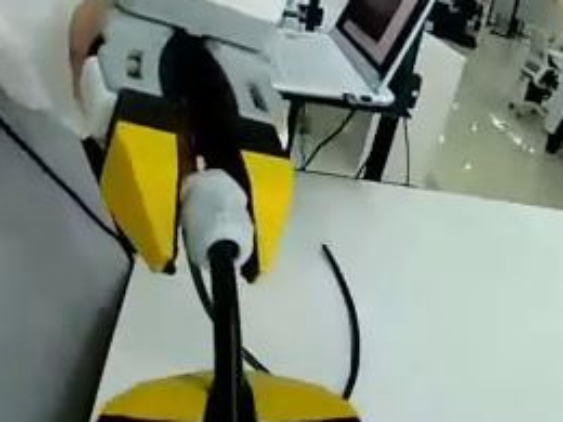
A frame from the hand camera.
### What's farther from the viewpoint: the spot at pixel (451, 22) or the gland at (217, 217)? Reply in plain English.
Of the two, the spot at pixel (451, 22) and the gland at (217, 217), the farther is the spot at pixel (451, 22).

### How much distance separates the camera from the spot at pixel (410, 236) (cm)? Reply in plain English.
The distance between the lens and the spot at pixel (410, 236) is 59.9 cm.

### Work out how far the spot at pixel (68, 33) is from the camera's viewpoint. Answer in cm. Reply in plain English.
In this image, the depth of the spot at pixel (68, 33) is roughly 22.9 cm.

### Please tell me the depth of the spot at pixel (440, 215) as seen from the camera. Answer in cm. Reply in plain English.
Seen from the camera, the spot at pixel (440, 215) lies at a depth of 66.2 cm.

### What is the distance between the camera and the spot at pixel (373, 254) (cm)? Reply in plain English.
From where the picture was taken, the spot at pixel (373, 254) is about 55.1 cm away.

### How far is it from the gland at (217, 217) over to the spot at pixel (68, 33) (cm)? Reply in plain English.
distance from the gland at (217, 217) to the spot at pixel (68, 33) is roughly 18.2 cm

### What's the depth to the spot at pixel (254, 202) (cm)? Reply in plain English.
The estimated depth of the spot at pixel (254, 202) from the camera is 15.0 cm.

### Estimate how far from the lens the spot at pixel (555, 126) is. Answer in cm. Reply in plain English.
The spot at pixel (555, 126) appears at a camera distance of 326.5 cm.

